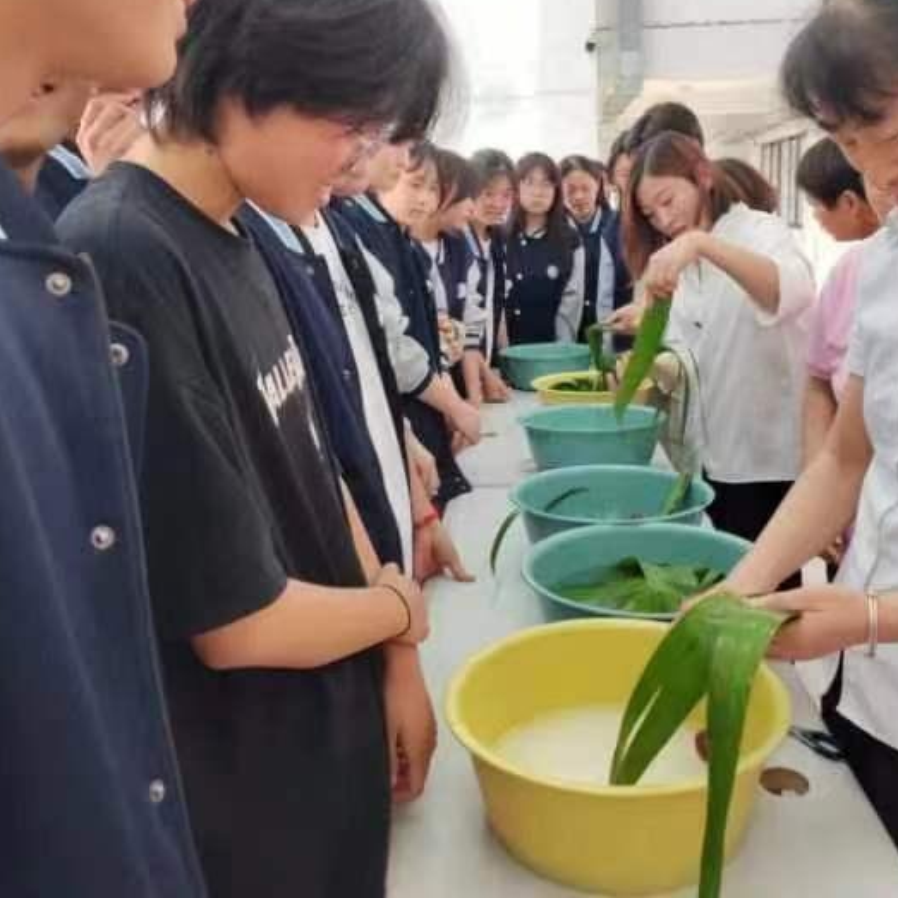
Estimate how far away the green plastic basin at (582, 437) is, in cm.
163.5
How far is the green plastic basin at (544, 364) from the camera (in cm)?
283.8
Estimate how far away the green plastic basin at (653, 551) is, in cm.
113.1
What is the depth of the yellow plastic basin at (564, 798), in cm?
67.4
